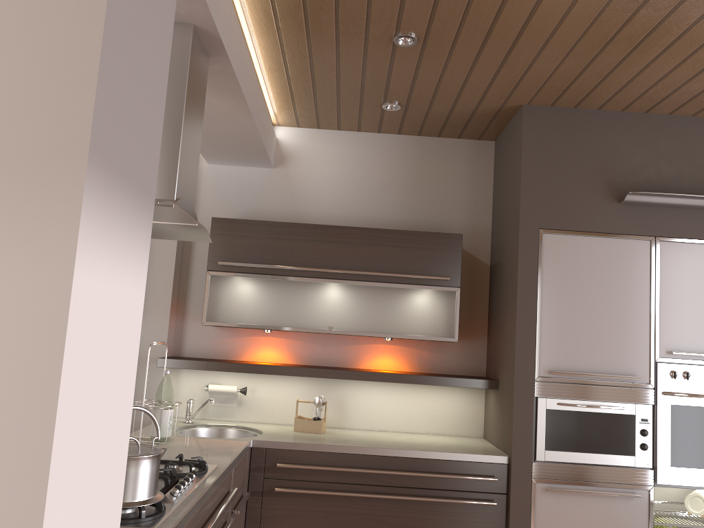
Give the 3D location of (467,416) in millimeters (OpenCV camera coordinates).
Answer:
(679, 897, 3575)

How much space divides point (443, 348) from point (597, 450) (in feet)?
3.31

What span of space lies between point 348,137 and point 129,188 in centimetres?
255

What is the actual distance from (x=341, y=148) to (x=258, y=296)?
3.56ft

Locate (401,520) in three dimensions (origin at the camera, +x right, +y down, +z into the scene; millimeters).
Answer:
(242, 1244, 2961)

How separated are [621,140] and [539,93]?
0.53 m

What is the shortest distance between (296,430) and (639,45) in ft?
8.16

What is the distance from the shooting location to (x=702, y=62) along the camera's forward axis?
2614mm

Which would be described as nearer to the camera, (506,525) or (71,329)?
(71,329)

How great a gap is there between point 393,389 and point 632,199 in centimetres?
166

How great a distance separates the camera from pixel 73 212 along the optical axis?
1.11m

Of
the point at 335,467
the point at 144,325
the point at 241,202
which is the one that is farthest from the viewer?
the point at 241,202

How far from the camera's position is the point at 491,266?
365 cm

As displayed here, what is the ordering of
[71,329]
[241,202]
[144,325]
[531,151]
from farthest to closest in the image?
[241,202]
[144,325]
[531,151]
[71,329]

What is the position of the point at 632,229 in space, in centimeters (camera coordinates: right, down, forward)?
(143, -17, 311)

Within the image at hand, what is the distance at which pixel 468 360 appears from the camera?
11.9ft

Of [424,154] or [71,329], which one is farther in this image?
[424,154]

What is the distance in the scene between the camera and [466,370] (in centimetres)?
361

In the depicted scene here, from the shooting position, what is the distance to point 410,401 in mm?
3579

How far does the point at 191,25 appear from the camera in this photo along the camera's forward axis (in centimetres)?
202

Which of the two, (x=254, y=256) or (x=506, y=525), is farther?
(x=254, y=256)

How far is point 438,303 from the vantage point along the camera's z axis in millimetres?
3345

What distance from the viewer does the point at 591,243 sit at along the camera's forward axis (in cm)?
311
